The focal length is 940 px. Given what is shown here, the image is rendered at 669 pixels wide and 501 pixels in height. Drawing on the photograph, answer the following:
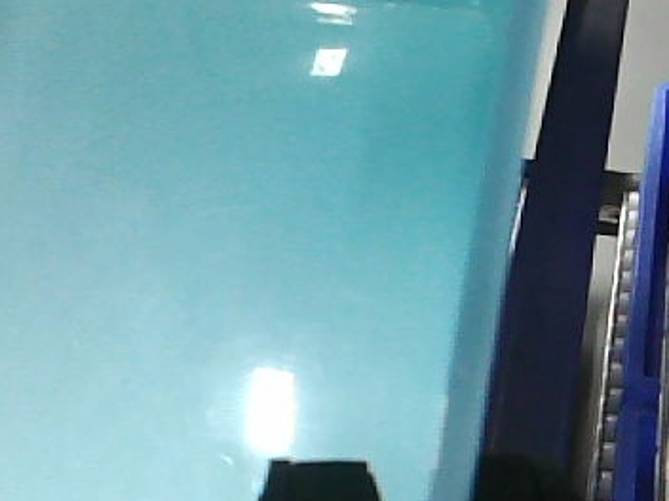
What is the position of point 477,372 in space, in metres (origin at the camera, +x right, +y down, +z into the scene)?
(0.018, 0.015, 0.114)

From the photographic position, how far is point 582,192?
1.610 feet

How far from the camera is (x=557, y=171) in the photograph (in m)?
0.501

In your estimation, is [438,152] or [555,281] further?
[555,281]

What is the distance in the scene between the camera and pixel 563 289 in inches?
17.72

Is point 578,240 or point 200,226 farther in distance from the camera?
point 578,240

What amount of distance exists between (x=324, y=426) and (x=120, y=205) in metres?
0.070

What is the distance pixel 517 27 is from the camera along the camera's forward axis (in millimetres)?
147

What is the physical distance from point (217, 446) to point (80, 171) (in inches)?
2.84

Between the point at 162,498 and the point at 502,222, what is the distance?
5.00 inches

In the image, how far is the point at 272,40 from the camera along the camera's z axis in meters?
0.238

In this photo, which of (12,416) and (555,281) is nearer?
(12,416)

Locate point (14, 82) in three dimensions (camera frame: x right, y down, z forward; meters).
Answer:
(-0.076, -0.040, 0.233)

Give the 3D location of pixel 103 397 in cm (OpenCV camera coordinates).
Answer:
(-5.4, 3.4, 22.4)

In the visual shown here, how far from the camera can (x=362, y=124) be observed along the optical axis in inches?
9.01

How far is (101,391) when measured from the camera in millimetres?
224

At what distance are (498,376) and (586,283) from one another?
83mm

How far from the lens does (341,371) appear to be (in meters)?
0.217

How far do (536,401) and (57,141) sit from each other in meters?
0.248

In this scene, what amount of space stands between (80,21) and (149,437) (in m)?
0.104

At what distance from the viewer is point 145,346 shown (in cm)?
22.4
